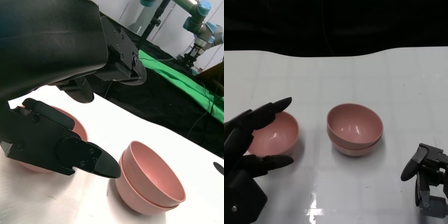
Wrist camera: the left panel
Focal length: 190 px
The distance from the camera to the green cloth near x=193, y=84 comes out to 102.9 centimeters.
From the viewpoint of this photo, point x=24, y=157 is 8.7 centimeters away.
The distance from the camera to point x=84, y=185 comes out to 30.1 centimeters.
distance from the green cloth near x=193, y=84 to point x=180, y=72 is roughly 10.6 centimeters
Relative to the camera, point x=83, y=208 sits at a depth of 26.8 centimeters.
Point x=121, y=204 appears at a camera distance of 30.7 centimeters.
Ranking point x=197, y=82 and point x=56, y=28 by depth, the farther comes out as point x=197, y=82.
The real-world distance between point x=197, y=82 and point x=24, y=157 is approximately 121.4 centimeters.
